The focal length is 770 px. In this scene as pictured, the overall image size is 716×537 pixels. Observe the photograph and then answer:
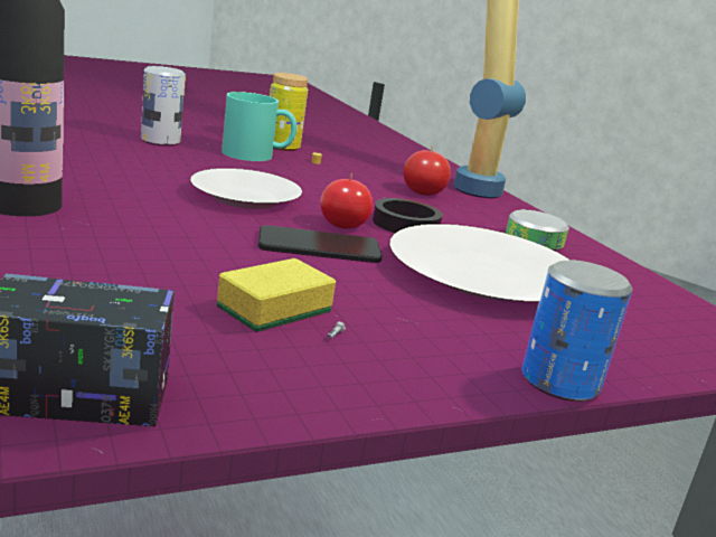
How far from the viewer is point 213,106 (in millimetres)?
1673

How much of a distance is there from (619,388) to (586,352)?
86 millimetres

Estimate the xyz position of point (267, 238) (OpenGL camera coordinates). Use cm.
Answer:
(-10.9, 3.6, -93.3)

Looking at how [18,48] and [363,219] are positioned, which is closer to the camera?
[18,48]

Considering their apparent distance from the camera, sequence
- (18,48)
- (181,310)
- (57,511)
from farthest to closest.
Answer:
(57,511) > (18,48) > (181,310)

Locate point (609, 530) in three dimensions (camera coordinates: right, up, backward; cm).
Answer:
(57.9, -60.5, -177.6)

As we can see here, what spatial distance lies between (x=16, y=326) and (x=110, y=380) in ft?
0.237

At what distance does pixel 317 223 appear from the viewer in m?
1.044

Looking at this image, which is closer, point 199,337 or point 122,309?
point 122,309

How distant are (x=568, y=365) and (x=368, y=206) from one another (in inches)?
16.49

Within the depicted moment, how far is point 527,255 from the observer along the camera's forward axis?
1013 mm

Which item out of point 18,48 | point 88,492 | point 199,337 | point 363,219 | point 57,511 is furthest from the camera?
point 57,511

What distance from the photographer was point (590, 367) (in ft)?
2.209

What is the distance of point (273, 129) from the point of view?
1306 mm

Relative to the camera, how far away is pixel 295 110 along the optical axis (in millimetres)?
1371

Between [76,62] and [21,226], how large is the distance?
120.5 cm

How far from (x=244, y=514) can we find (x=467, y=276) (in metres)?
0.950

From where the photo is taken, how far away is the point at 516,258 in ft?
3.314

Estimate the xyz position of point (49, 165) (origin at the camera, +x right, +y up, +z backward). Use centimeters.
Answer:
(-35.9, 12.1, -89.8)

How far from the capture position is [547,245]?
3.535 ft

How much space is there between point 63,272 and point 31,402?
0.859 ft

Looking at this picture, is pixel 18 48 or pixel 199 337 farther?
pixel 18 48

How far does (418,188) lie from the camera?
123.6 cm
